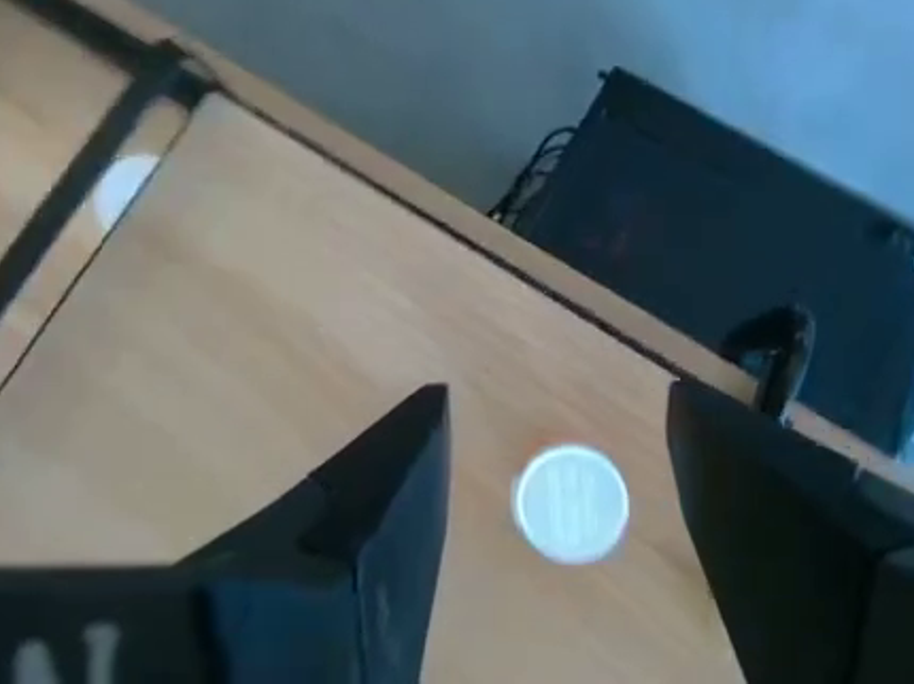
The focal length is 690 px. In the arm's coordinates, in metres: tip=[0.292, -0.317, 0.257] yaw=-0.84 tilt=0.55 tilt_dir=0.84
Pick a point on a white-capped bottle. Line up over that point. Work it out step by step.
White-capped bottle: at (572, 504)
Where the gripper would land: (550, 426)
Error right in the picture ≈ 0.007 m
Error up in the picture ≈ -0.024 m
Picture right, in the arm's axes = (cos(yaw), sin(yaw)) = (cos(-0.84), sin(-0.84)) = (0.667, -0.745)
Picture up, in the arm's axes = (-sin(yaw), cos(yaw)) = (0.745, 0.667)
Move = error right · picture right + error up · picture up = 0.007 · (0.667, -0.745) + (-0.024) · (0.745, 0.667) = (-0.013, -0.021) m
Target = tip + move = (0.292, -0.317) + (-0.013, -0.021) = (0.279, -0.338) m
Distance to move = √((-0.013)² + (-0.021)²) = 0.025 m
Lined up already (within 0.02 m)? 0.025 ≥ 0.02, so no
